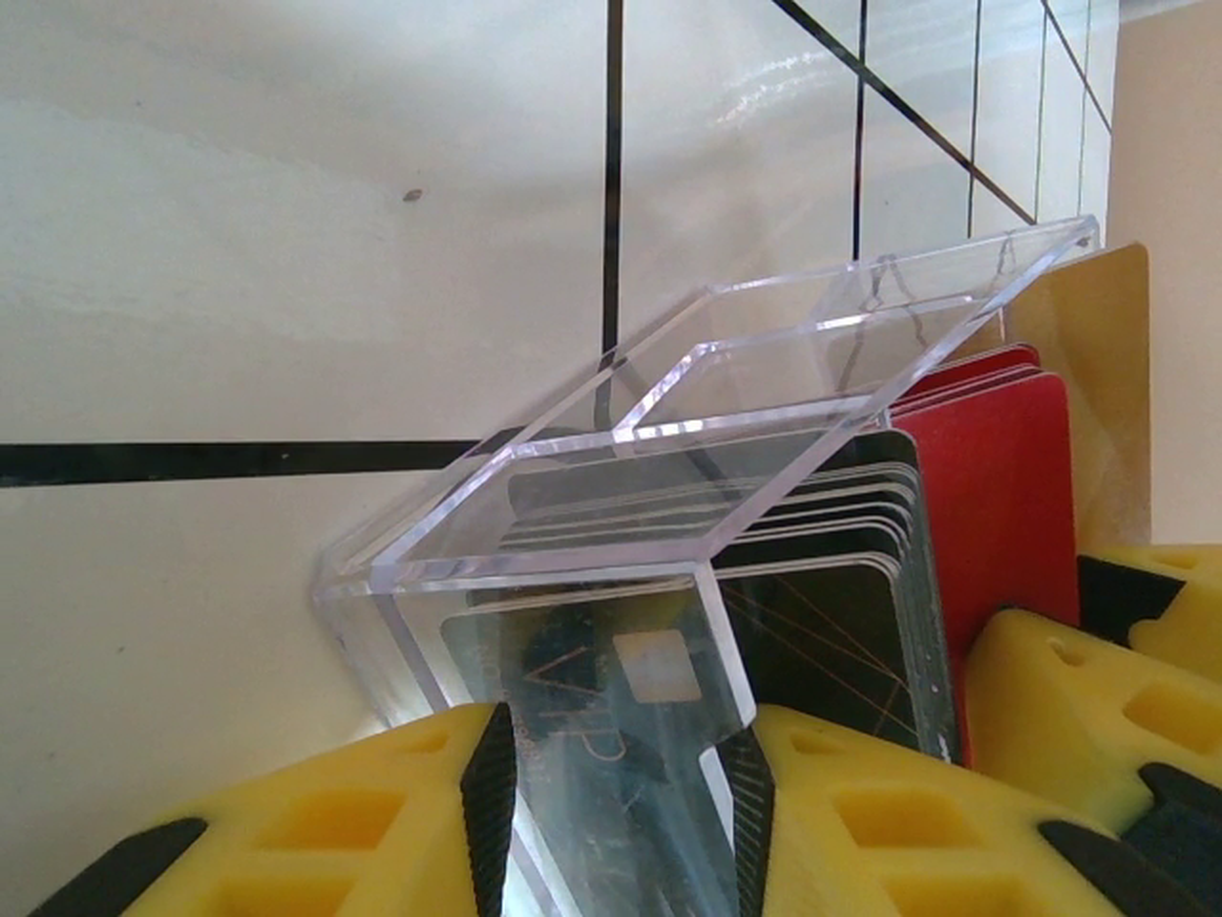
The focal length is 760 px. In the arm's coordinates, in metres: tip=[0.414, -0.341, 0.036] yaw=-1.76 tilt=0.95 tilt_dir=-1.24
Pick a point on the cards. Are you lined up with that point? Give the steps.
Cards: pixel (842, 574)
Where the gripper would land if it went straight down: (618, 738)
Error right in the picture ≈ 0.005 m
Error up in the picture ≈ 0.023 m
Picture right, in the arm's axes = (cos(yaw), sin(yaw)) = (cos(-1.76), sin(-1.76)) = (-0.188, -0.982)
Picture up, in the arm's axes = (-sin(yaw), cos(yaw)) = (0.982, -0.188)
Move = error right * picture right + error up * picture up = 0.005 * (-0.188, -0.982) + 0.023 * (0.982, -0.188) = (0.022, -0.009) m
New position = tip + move = (0.414, -0.341) + (0.022, -0.009) = (0.436, -0.350) m
Distance to move = sqrt(0.022^2 + (-0.009)^2) = 0.024 m
Lined up (within 0.02 m)? 0.024 >= 0.02, so no
